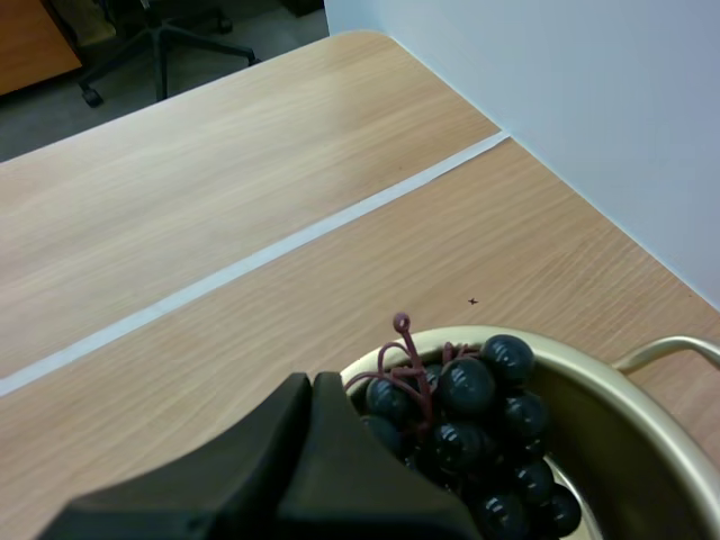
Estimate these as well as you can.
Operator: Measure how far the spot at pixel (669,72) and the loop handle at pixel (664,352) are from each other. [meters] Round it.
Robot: Around 0.15 m
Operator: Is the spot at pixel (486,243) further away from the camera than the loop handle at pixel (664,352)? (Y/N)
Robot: Y
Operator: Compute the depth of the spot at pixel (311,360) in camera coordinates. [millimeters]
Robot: Around 256 mm
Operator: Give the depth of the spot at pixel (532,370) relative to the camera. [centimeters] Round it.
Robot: Around 16 cm
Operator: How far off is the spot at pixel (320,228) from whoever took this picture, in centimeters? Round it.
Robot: Around 31 cm
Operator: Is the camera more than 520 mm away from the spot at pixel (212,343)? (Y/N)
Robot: N
